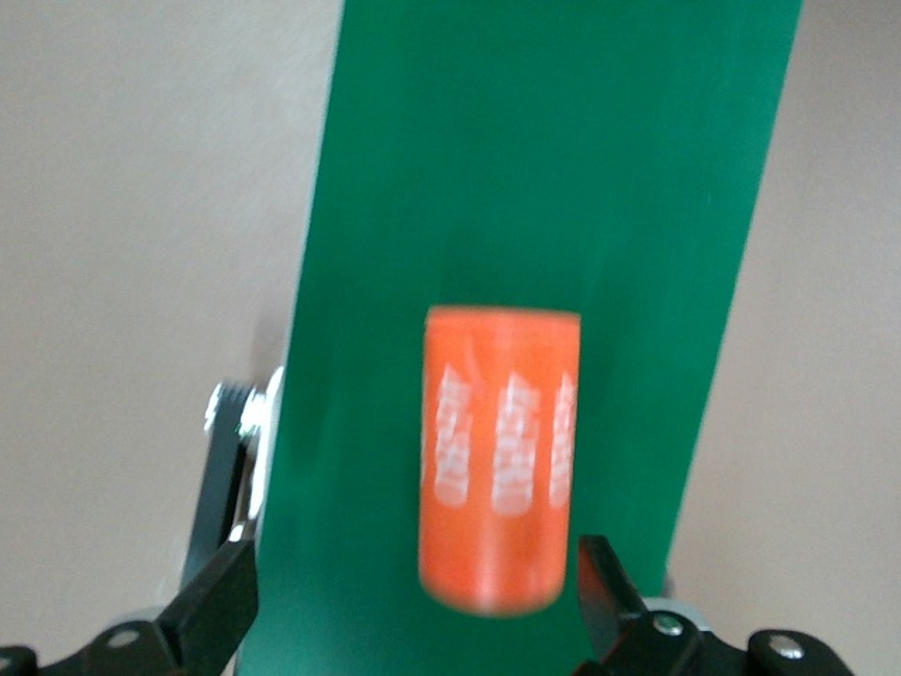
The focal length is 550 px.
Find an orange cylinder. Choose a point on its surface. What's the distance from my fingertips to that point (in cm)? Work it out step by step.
Where the fingertips would meet: pixel (420, 550), depth ≈ 16.4 cm
Orange cylinder: pixel (501, 366), depth ≈ 14.6 cm
Ahead = object depth - fingertip depth = 14.6 - 16.4 = -1.8 cm
Right of the fingertips ≈ 2.3 cm
Down from the fingertips ≈ -5.6 cm
Distance = sqrt(ahead^2 + right^2 + down^2) = sqrt((-1.8)^2 + 2.3^2 + (-5.6)^2) = 6.3 cm
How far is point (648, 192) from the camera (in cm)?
18.2
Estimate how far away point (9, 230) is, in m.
0.221
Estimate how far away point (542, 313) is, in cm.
18.3
